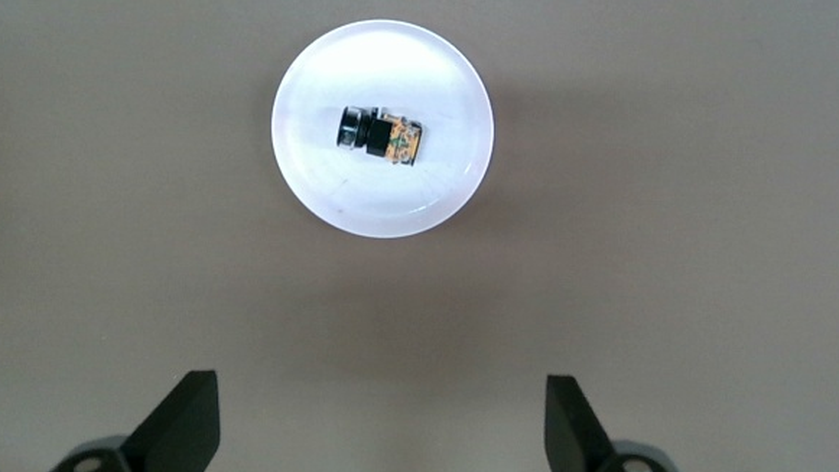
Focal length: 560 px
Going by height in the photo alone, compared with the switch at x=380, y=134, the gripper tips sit lower.
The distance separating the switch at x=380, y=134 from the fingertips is 30.8 cm.
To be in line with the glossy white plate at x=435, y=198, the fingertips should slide 2.4 cm right.
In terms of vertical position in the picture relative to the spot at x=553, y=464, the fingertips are further up.
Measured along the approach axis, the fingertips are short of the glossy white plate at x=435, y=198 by 33.6 cm.
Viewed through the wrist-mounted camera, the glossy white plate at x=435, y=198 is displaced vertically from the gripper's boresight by 1.0 cm up.
